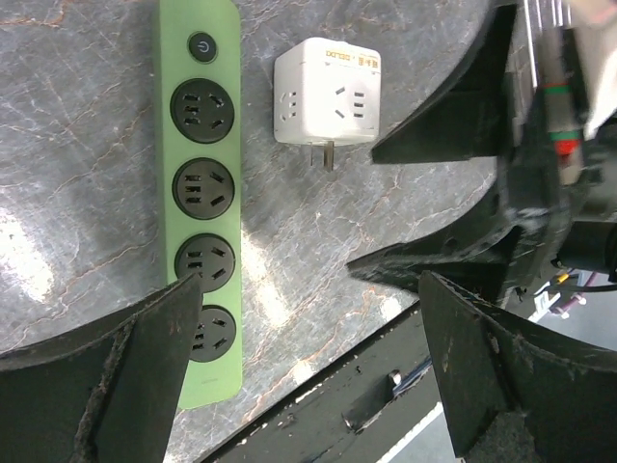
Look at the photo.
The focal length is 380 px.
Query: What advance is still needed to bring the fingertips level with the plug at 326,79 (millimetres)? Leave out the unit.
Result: 132
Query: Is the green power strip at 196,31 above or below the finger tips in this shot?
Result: Above.
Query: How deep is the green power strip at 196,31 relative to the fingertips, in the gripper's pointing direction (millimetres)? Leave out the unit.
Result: 141
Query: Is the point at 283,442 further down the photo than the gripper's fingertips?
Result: Yes.
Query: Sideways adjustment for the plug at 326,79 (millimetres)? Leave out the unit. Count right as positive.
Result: 9
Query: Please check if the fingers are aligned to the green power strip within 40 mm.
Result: No.
